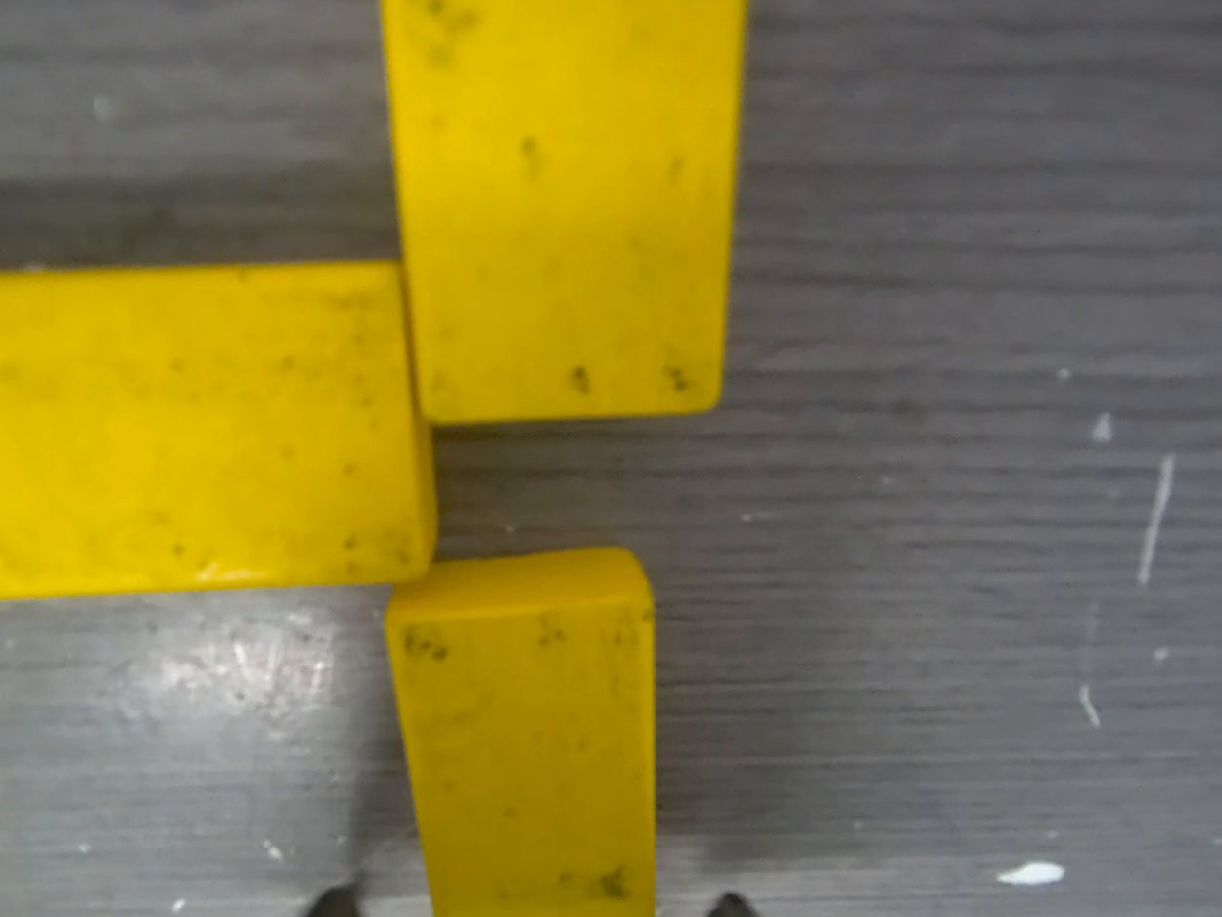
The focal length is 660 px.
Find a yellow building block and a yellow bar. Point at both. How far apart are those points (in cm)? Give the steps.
Yellow building block: pixel (518, 637), depth ≈ 6.8 cm
Yellow bar: pixel (119, 430), depth ≈ 6.1 cm
Offset across the image ≈ 4.1 cm
Depth offset = 6.8 - 6.1 = 0.7 cm
Straight-line distance = sqrt(offset across the image^2 + depth offset^2) = sqrt(4.1^2 + 0.7^2) = 4.2 cm
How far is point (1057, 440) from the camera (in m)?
0.080
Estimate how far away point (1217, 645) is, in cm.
9.1
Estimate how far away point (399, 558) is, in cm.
6.6
